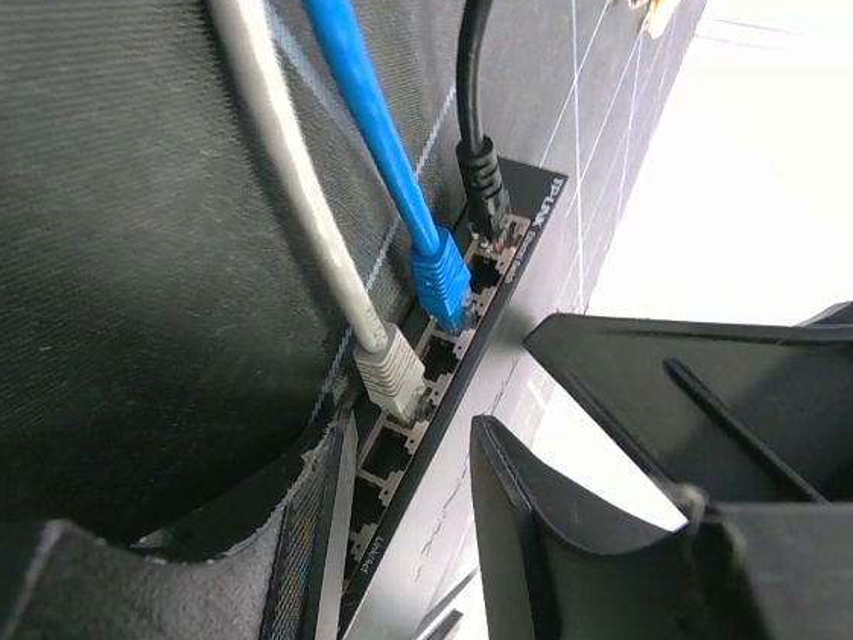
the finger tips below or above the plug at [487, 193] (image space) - Below.
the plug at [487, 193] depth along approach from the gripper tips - 4.7 centimeters.
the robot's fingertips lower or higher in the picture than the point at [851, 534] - Higher.
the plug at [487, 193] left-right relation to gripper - Right.
